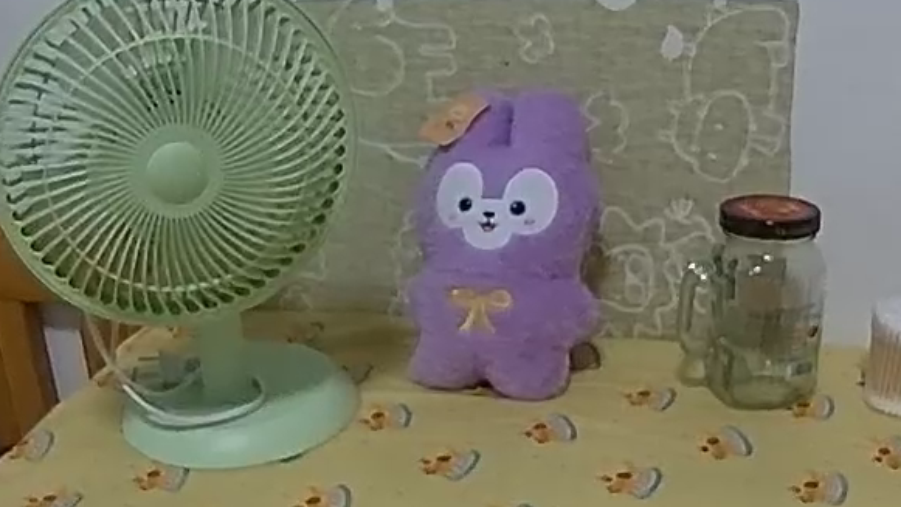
Query: Tell which is farther away: the purple plush bunny at pixel (507,197) or the green desk fan at pixel (171,113).
Result: the purple plush bunny
Query: Could you tell me the width of the purple plush bunny at pixel (507,197) in millimeters?
Result: approx. 119 mm
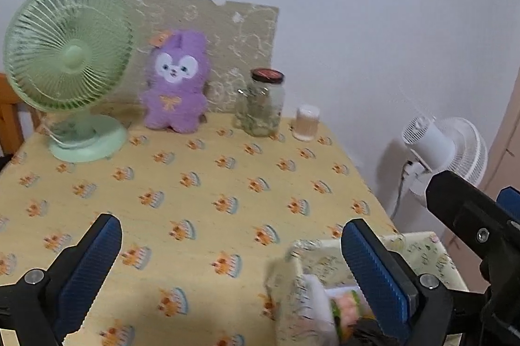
Query: Tell which is farther away: the purple plush bunny at pixel (178,69) or the green desk fan at pixel (69,39).
Result: the purple plush bunny
